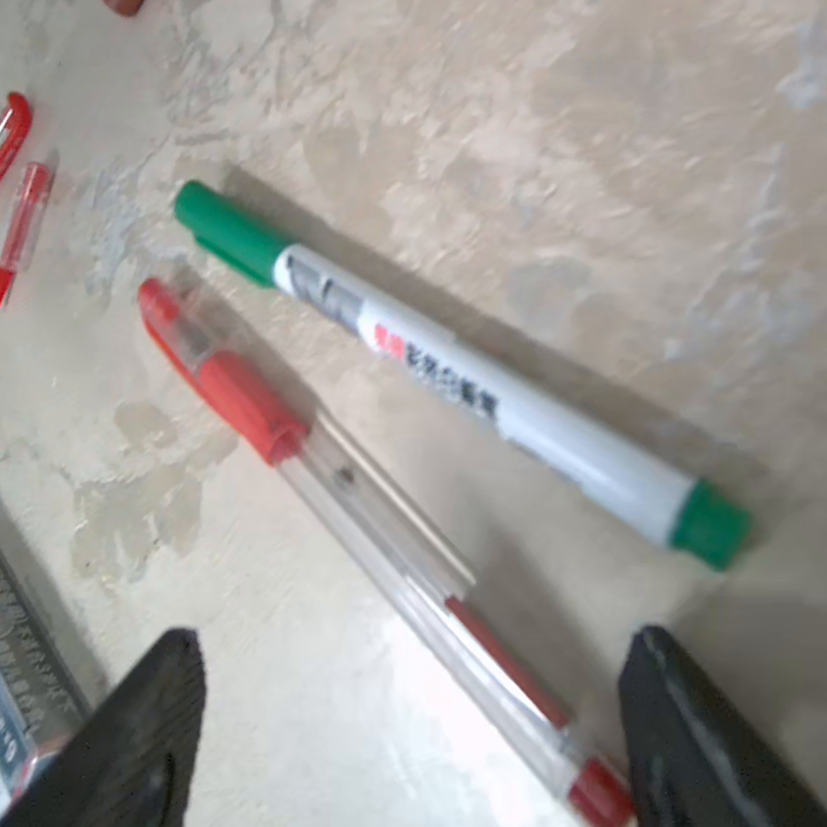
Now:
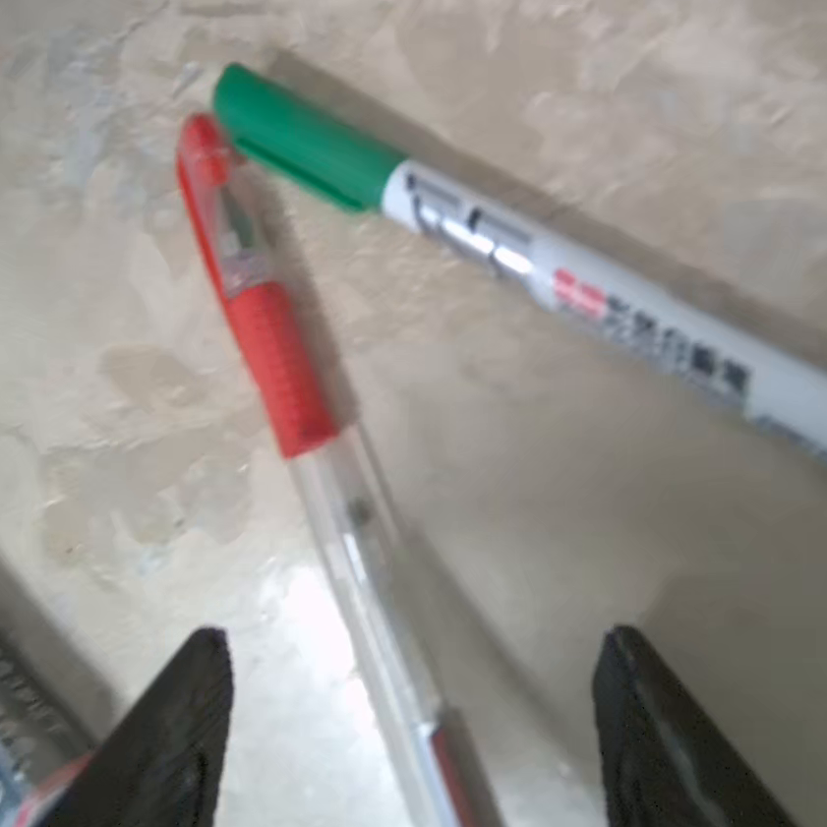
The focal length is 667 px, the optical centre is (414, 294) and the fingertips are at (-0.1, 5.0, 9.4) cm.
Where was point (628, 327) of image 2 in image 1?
[422, 368]
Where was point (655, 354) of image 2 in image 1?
[440, 389]
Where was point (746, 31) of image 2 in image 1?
[530, 123]
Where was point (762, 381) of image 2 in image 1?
[506, 408]
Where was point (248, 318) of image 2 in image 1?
[204, 376]
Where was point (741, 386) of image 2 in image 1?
[493, 413]
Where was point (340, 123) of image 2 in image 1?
[263, 219]
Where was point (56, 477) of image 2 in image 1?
[84, 506]
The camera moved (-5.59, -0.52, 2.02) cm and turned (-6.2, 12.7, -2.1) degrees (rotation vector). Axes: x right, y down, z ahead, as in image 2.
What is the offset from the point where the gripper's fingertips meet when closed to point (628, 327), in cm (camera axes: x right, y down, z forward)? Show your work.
Match in image 1: (422, 368)
Lens distortion: small
Without the rotation = (422, 368) rotated by (6.2, -12.7, 2.1) degrees = (271, 294)
Disparity in x = 271 - 628 = -357 px
Pixels from centre = 271 - 414 = -143 px
Depth = (focal length * move right - pixels from centre * move ahead) / disparity = (667 * (-5.59) - (-143) * 2.02) / (-357) = (-3728.53 - (-288.86)) / (-357) = -3439.67 / (-357) = 9.6 cm
Right of the camera = (x - centre x) * depth / focal length = (628 - 414) * 9.6 / 667 = 3.1 cm
Down from the camera = (y - centre y) * depth / focal length = (327 - 294) * 9.6 / 667 = 0.5 cm
Offset = (right, down, depth) - fingertips = (3.1, 0.5, 9.6) - (-0.1, 5.0, 9.4) = (3.2, -4.5, 0.2) cm
Between the fingers? no
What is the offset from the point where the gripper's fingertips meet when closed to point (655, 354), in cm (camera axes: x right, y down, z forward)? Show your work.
Match in image 1: (440, 389)
Lens distortion: small
Without the rotation = (440, 389) rotated by (6.2, -12.7, 2.1) degrees = (289, 315)
Disparity in x = 289 - 655 = -366 px
Pixels from centre = 289 - 414 = -125 px
Depth = (focal length * move right - pixels from centre * move ahead) / disparity = (667 * (-5.59) - (-125) * 2.02) / (-366) = (-3728.53 - (-252.5)) / (-366) = -3476.03 / (-366) = 9.5 cm
Right of the camera = (x - centre x) * depth / focal length = (655 - 414) * 9.5 / 667 = 3.4 cm
Down from the camera = (y - centre y) * depth / focal length = (354 - 294) * 9.5 / 667 = 0.9 cm
Offset = (right, down, depth) - fingertips = (3.4, 0.9, 9.5) - (-0.1, 5.0, 9.4) = (3.5, -4.1, 0.1) cm
Between the fingers? no
